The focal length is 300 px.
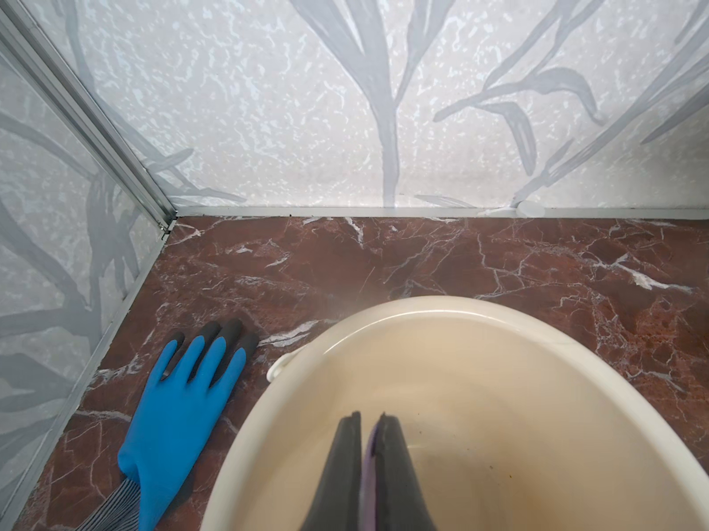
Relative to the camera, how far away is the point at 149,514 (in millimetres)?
249

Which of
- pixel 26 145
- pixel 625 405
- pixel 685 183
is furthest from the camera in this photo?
pixel 685 183

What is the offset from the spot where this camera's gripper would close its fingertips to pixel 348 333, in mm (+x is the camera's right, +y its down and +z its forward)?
(-8, -14, 73)

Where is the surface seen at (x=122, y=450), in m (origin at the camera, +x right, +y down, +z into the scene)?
(-0.213, 0.160, 0.286)

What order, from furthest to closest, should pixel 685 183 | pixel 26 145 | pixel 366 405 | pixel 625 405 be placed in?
pixel 685 183 > pixel 26 145 > pixel 366 405 > pixel 625 405

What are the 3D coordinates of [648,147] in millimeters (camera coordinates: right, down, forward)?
(395, -148, 379)

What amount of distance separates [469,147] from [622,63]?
6.86 inches

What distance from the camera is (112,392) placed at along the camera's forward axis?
13.78 inches

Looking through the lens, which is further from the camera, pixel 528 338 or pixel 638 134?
pixel 638 134

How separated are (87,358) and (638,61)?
76.3 centimetres

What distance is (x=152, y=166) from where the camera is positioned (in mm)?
473

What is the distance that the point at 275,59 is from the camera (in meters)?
0.343

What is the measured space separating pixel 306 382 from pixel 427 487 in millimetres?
183

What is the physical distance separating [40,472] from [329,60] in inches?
19.80

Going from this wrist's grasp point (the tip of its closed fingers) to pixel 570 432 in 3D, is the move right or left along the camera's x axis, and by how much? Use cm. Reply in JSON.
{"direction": "right", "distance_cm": 11.9}

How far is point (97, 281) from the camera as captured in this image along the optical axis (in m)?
0.441

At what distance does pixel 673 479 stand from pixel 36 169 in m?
0.592

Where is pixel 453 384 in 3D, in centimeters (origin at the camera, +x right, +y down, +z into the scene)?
(7.7, 8.6, 22.7)

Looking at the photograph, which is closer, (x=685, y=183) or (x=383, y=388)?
(x=383, y=388)

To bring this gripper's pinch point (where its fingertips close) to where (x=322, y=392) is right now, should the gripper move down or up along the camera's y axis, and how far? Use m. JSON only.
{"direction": "down", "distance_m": 0.022}

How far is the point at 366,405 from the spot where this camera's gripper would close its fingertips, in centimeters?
13.0

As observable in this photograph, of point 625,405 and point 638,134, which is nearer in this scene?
point 625,405

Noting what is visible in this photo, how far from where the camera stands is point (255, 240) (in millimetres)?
456

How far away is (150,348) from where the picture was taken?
376 millimetres

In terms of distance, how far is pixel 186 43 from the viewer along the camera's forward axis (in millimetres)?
339

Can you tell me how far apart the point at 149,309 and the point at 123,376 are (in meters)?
0.081

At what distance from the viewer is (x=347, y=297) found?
0.389 metres
